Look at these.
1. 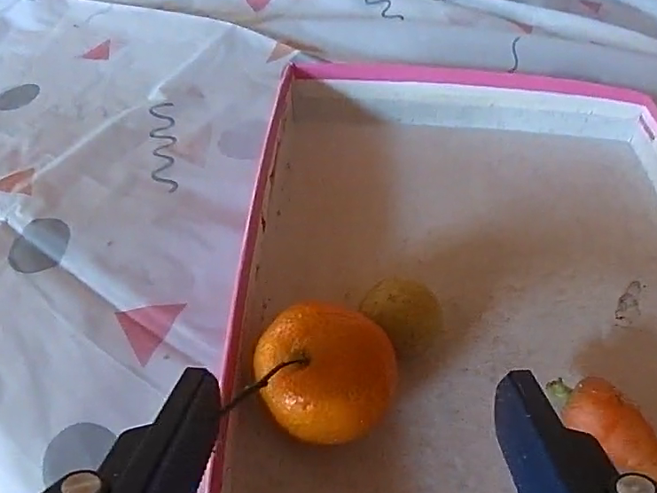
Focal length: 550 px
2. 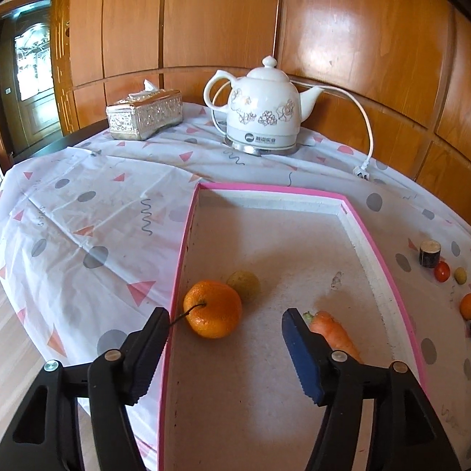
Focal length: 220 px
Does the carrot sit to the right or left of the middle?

right

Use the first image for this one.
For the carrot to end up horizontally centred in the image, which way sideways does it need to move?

left

